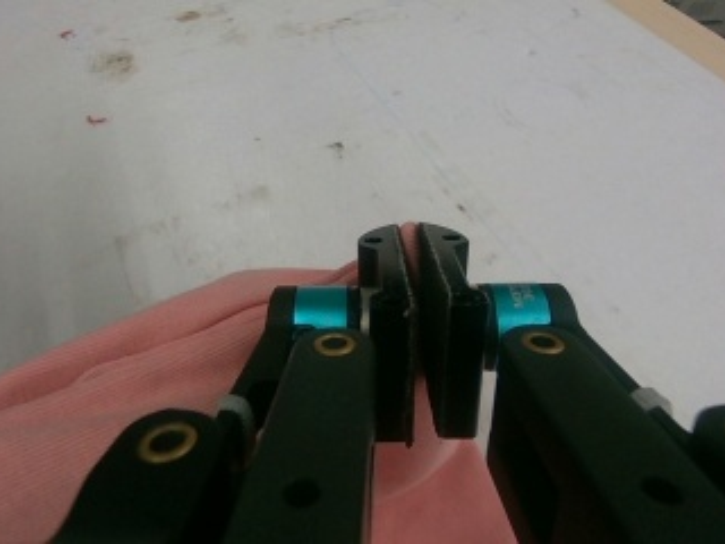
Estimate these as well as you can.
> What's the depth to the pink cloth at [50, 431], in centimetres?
12.8 centimeters
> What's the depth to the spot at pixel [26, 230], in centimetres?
22.9 centimeters
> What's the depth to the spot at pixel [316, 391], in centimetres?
6.3 centimeters
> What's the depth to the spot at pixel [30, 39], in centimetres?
31.7 centimeters
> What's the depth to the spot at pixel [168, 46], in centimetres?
31.6 centimeters
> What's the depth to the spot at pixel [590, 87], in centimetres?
30.1 centimeters
